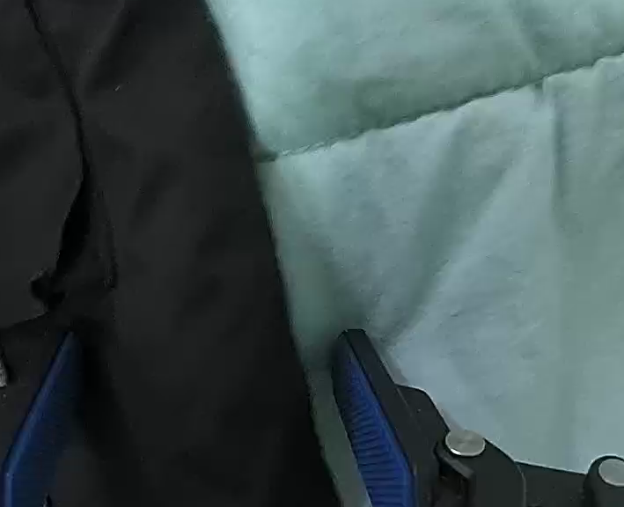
- How far do you reckon the point at (509, 186) is from the point at (225, 246) (inches)?
= 2.3
- Between the point at (578, 459) and the point at (268, 304), what's the distance (inches)?
= 3.1
- I'd like the distance from the camera to the point at (578, 459). [inches]
= 4.1
